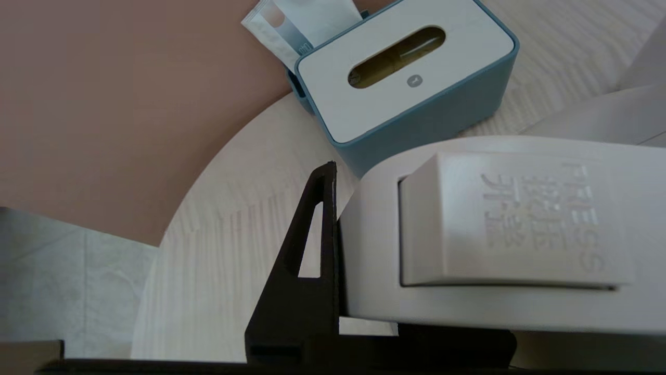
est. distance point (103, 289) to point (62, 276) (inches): 11.2
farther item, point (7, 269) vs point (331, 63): point (7, 269)
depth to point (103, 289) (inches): 56.9
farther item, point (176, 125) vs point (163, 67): point (176, 125)
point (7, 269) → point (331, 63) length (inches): 85.9
